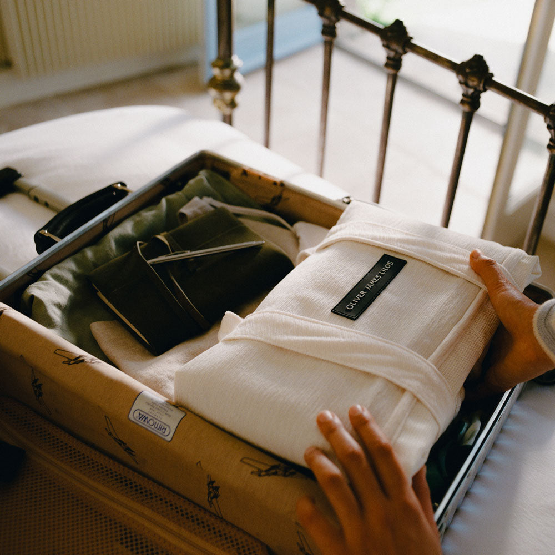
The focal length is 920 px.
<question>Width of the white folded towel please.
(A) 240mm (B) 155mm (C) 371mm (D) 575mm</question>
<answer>A</answer>
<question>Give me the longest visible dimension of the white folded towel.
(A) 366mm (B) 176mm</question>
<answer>A</answer>
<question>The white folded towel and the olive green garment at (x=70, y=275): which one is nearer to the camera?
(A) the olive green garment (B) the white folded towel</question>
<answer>B</answer>
